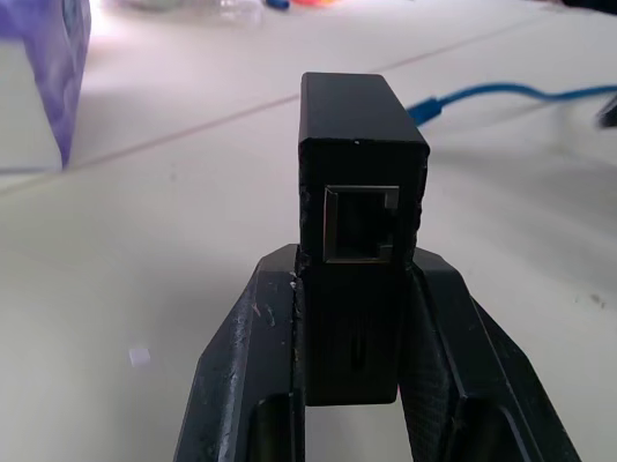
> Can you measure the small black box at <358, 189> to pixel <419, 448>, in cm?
approx 4.1 cm
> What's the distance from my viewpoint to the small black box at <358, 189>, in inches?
It's roughly 2.9 in from the lens.
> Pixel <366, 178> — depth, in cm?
Around 7.3 cm.
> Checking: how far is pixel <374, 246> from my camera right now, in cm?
7.8 cm, roughly.
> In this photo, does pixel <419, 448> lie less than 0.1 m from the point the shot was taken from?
yes
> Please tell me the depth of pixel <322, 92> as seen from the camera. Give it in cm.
Approximately 8.8 cm.
